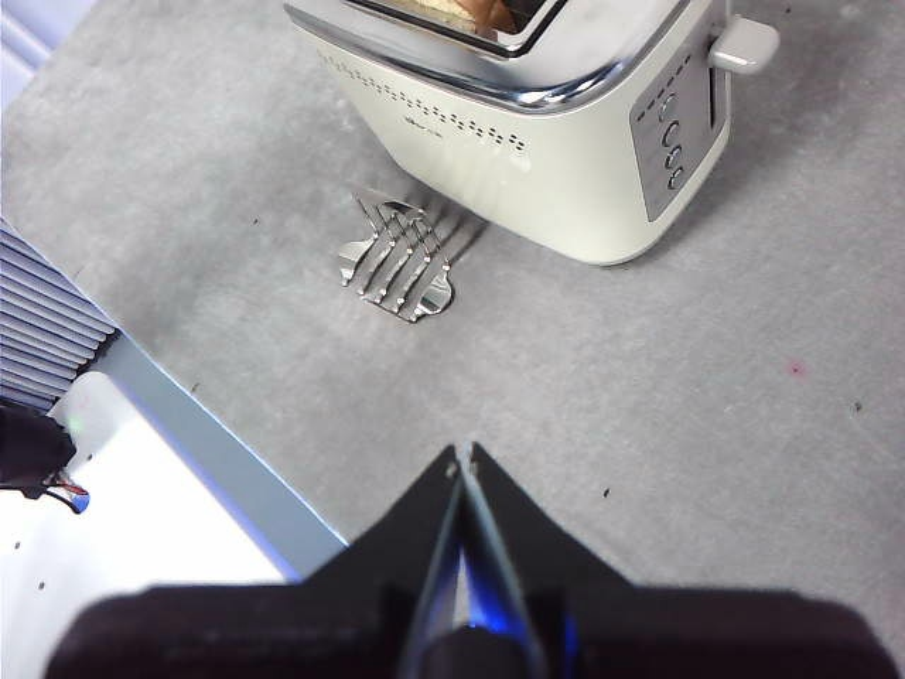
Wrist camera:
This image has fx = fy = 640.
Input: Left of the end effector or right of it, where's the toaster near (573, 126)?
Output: right
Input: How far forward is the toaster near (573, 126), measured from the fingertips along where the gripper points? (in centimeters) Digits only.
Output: 21.0
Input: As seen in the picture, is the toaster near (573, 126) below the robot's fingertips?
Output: no
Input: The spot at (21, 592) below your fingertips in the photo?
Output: yes
